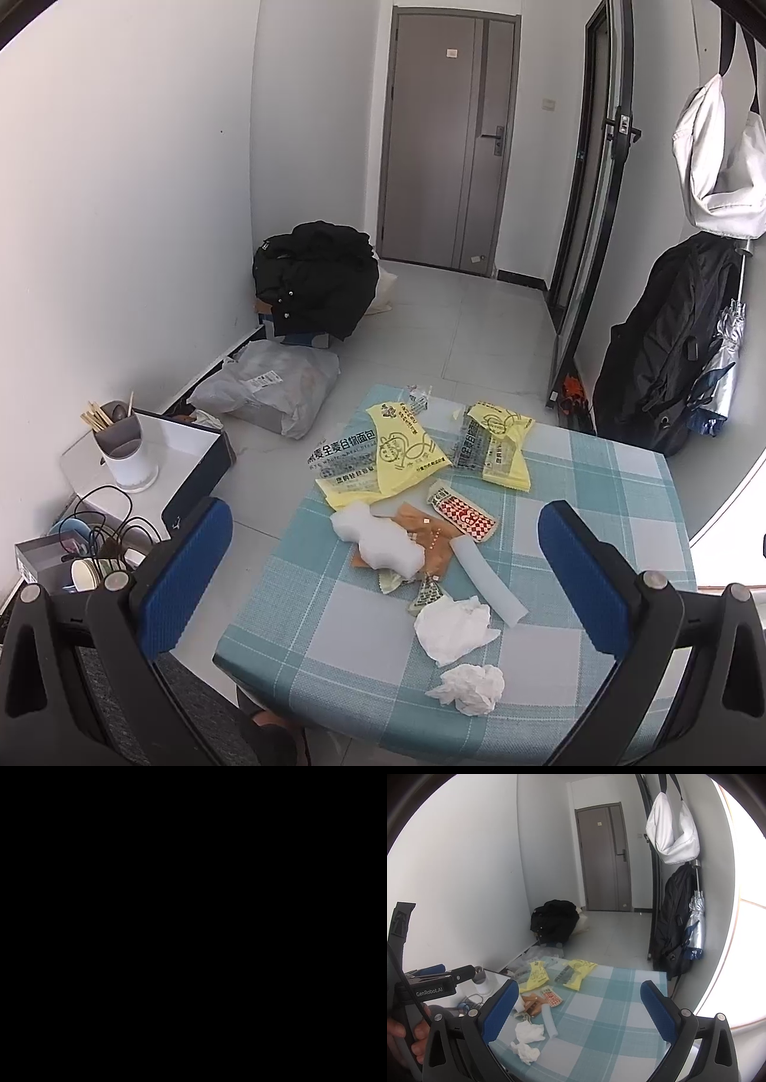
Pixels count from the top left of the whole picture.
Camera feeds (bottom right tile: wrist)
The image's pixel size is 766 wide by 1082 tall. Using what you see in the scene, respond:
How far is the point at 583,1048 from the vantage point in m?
0.230

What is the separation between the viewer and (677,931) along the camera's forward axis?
17.21 inches

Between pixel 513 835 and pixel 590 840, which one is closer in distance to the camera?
pixel 513 835

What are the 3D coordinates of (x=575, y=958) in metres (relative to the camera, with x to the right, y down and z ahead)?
(-0.045, 0.179, 1.312)

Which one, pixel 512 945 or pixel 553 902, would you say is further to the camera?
pixel 553 902

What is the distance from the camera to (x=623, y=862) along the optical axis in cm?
213.0

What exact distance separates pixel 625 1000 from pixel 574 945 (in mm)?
1229

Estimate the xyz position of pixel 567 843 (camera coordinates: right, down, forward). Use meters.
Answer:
(-0.214, -1.558, 2.013)

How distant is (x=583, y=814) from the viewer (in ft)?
6.314

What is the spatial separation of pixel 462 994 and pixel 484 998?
0.215m

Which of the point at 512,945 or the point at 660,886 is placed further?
the point at 512,945

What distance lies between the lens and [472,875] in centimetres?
76.5

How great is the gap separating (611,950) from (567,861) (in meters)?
1.610

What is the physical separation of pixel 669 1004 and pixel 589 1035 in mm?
250

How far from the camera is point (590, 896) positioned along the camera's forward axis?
263.9 cm

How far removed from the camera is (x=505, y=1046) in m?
0.226

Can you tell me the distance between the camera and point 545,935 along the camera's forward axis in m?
1.238
